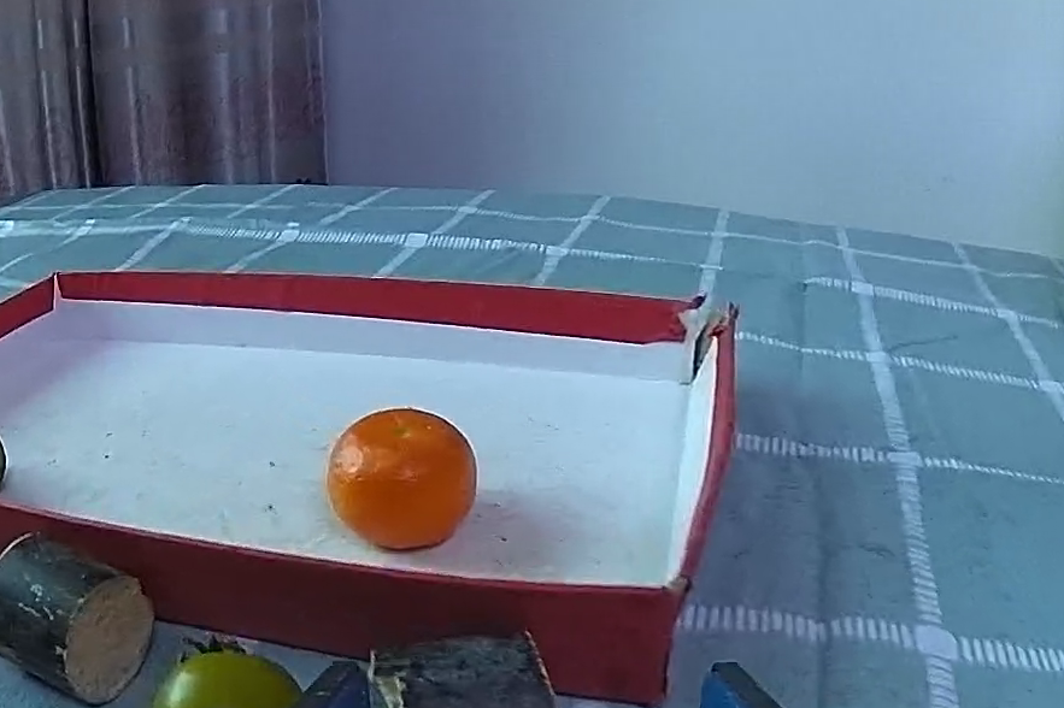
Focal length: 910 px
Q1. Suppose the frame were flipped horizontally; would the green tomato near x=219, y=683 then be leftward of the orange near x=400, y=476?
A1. No

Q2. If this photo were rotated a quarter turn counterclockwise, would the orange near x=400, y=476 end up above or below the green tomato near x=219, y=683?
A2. Above

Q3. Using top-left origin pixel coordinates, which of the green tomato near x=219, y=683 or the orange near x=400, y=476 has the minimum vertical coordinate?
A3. The orange

